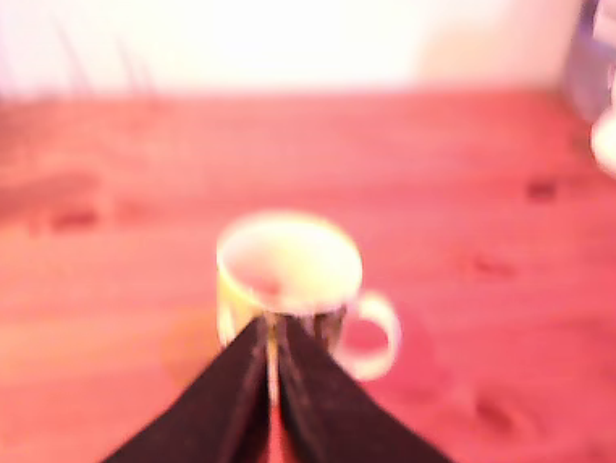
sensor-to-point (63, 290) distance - 476 millimeters
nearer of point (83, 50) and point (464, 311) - Point (464, 311)
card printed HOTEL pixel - Not found
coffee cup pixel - (288, 269)
